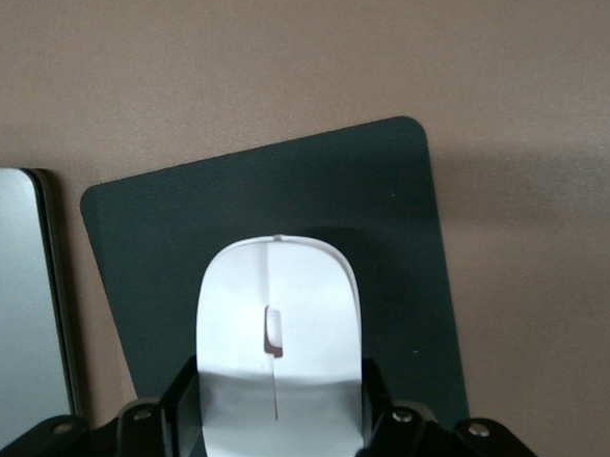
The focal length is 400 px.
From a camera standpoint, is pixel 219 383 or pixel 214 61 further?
pixel 214 61

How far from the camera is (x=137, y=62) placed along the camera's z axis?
0.178 m

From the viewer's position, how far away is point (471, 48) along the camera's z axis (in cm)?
16.6

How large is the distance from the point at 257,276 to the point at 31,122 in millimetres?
136

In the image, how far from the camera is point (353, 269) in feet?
0.598

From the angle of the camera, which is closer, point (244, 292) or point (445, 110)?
point (244, 292)

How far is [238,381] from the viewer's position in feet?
0.462

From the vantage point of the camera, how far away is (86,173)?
0.615ft

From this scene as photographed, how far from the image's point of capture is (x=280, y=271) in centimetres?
13.8

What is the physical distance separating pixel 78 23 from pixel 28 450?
16.8cm

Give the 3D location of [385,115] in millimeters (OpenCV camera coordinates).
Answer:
(34, -48, 173)

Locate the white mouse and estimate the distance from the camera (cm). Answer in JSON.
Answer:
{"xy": [276, 339], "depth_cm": 13.9}

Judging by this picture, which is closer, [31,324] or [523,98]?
[523,98]

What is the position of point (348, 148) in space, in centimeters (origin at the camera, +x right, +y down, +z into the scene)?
(1.9, -3.5, 17.5)

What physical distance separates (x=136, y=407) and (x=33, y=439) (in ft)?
0.083

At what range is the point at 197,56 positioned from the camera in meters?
0.175

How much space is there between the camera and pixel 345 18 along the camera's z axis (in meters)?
0.168

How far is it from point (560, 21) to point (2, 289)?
27.0 centimetres
